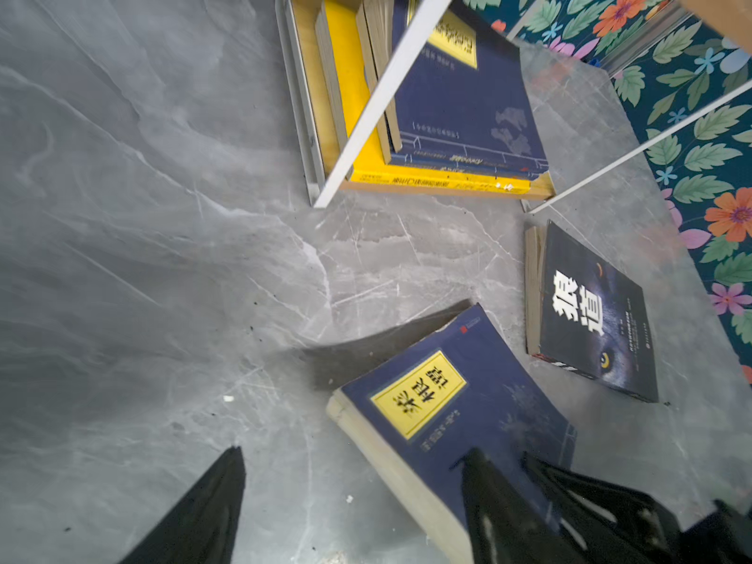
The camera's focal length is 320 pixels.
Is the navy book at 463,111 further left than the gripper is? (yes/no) No
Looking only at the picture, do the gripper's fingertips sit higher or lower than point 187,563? Higher
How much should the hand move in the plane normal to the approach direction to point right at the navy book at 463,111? 89 mm to the right, 90 mm up
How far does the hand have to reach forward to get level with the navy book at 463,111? Around 239 mm
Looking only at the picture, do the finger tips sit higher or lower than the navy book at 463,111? Lower
